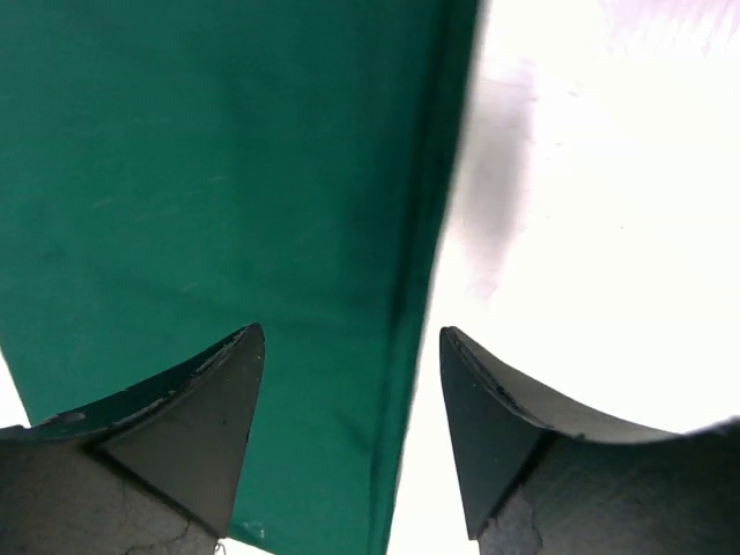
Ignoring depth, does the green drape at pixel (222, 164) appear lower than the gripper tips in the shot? no
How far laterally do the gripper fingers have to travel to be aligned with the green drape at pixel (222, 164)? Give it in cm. left 6.1 cm
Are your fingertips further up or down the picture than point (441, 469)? up
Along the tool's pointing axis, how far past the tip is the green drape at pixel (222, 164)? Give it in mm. ~89 mm
